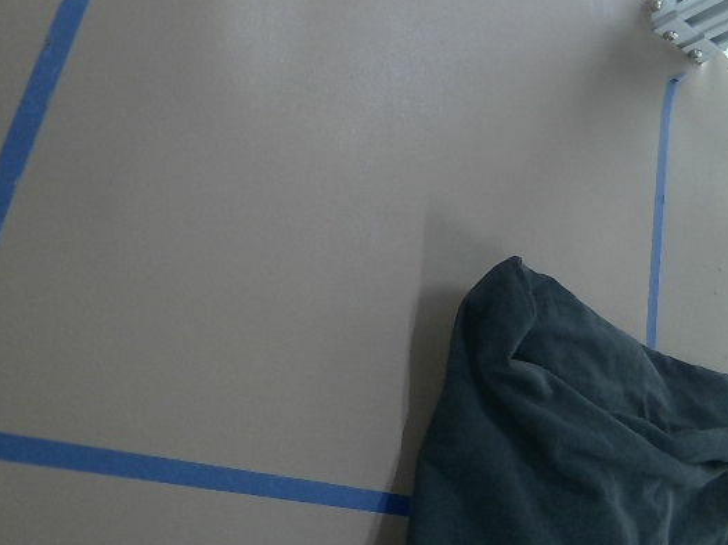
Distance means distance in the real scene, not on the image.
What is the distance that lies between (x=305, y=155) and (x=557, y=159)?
185mm

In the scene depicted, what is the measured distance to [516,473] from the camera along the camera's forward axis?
0.34 meters

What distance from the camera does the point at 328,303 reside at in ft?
1.08

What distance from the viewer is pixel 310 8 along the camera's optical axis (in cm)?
34.6

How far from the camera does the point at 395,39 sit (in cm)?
37.1

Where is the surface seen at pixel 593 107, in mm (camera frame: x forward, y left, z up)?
(450, -163, 118)

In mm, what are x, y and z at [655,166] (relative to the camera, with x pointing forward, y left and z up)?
(475, -220, 80)

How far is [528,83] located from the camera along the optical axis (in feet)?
1.38

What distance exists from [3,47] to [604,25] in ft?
1.29

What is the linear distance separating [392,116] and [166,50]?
0.12 meters

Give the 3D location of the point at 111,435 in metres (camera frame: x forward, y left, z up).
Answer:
(0.273, 0.104, -0.067)

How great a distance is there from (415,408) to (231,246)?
0.13m

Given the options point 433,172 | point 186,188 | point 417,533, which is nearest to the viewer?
point 186,188

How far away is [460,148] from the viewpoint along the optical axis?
0.39 metres

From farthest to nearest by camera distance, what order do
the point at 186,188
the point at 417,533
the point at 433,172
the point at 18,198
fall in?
the point at 433,172, the point at 417,533, the point at 186,188, the point at 18,198

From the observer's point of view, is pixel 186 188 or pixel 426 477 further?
pixel 426 477

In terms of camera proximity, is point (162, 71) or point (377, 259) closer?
point (162, 71)

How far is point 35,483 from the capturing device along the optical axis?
10.15 inches

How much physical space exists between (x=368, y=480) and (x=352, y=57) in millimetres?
226

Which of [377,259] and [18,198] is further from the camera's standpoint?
[377,259]

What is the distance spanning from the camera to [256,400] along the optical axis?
304 millimetres

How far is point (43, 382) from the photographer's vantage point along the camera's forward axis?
10.38 inches

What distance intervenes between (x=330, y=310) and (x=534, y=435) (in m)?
0.13
